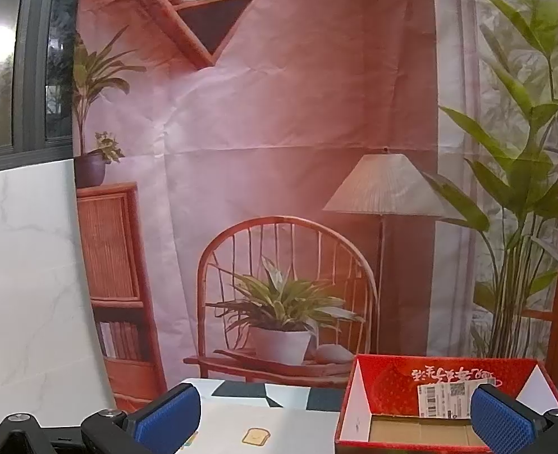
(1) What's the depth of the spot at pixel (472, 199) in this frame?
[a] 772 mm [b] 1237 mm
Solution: a
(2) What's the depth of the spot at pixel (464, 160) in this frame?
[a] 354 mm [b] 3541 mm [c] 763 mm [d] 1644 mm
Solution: c
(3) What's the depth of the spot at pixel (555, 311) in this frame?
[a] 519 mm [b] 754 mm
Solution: b
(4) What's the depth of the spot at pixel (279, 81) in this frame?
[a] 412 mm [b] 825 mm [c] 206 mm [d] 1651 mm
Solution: b
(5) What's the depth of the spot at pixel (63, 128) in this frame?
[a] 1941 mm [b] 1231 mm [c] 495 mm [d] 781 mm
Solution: b
